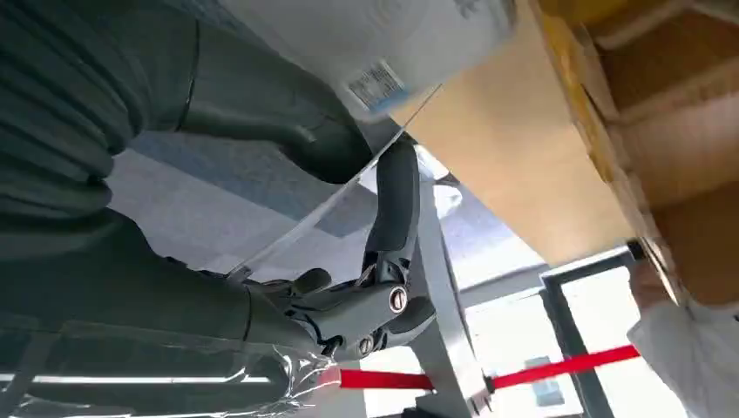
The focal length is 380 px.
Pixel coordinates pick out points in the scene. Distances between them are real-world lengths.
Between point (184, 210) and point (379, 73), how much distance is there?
1.637 metres

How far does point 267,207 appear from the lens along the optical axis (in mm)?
1689

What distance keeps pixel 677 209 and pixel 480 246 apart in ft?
7.684

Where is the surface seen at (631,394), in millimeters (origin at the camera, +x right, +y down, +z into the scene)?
(1808, 1271, 2582)

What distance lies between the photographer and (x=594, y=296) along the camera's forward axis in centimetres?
296.0

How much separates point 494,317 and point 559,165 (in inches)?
128.90

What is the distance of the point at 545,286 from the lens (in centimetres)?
309.8

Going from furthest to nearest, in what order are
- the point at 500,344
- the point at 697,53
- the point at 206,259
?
the point at 500,344
the point at 206,259
the point at 697,53

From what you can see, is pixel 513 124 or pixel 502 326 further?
pixel 502 326

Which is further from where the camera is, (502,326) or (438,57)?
(502,326)

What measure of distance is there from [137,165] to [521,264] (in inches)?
102.18

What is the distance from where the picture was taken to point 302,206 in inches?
67.91

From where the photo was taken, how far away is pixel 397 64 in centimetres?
16.2

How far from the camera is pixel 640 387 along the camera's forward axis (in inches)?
101.03

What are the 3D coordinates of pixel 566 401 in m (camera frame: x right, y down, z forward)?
(1.499, 1.458, 2.858)

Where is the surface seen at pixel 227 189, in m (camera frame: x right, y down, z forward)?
(-0.578, -0.091, 1.530)

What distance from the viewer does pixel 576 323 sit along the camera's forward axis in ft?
9.753

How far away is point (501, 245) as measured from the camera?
8.214 ft

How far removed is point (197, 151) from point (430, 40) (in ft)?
4.375

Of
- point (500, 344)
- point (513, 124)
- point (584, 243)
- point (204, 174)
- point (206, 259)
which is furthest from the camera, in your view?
point (500, 344)

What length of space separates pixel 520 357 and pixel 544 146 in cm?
327.1

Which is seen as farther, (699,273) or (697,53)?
(699,273)

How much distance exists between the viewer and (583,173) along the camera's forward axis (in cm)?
32.9
